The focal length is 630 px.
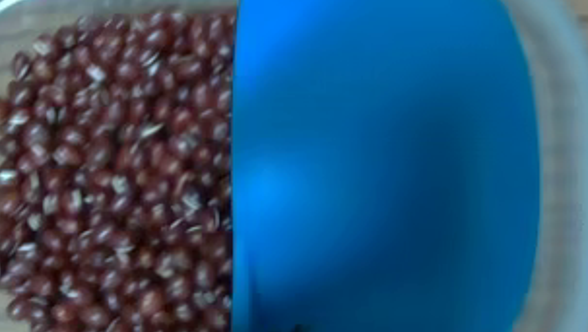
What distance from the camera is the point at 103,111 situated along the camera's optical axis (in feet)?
0.55

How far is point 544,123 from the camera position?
20.4 centimetres

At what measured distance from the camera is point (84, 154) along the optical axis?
0.17m

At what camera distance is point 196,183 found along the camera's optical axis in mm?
165

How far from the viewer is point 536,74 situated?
0.665 feet

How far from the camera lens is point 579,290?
20.9 centimetres

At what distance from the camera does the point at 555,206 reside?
20.6 cm

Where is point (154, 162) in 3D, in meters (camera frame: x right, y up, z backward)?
(-0.037, 0.001, -0.166)

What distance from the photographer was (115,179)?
0.540 feet

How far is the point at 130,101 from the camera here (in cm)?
16.8
